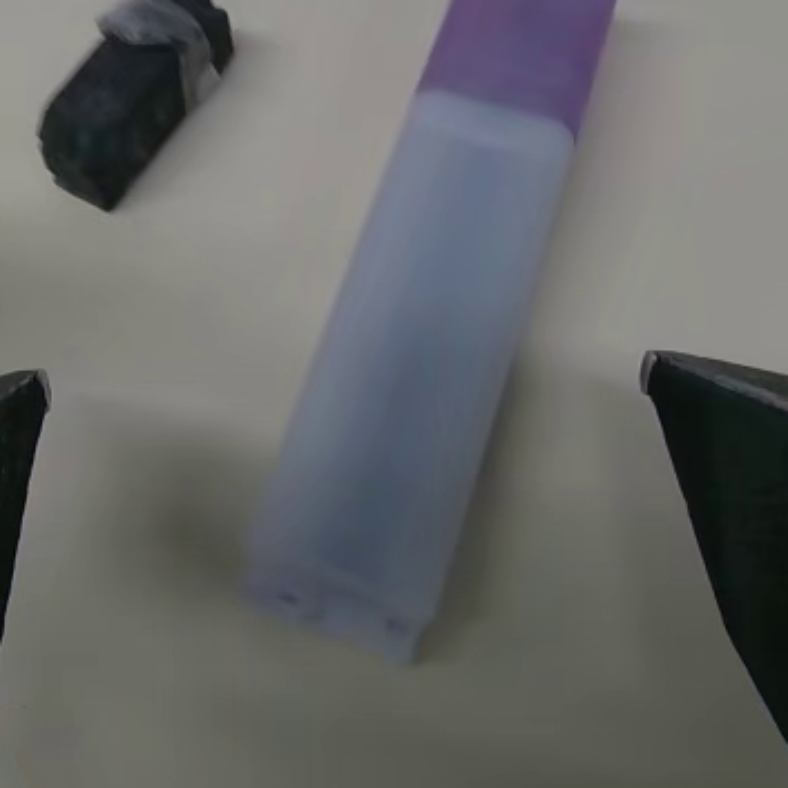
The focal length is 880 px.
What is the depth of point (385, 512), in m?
0.110
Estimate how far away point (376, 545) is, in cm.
10.9
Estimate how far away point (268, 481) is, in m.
0.119
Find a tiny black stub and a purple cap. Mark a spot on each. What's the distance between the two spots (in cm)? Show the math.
Tiny black stub: at (132, 92), depth ≈ 14.4 cm
Purple cap: at (523, 32), depth ≈ 14.1 cm
Gap in the image plane ≈ 6.4 cm
Depth gap = 14.4 - 14.1 = 0.3 cm
Distance = √(gap in the image plane² + depth gap²) = √(6.4² + 0.3²) = 6.4 cm
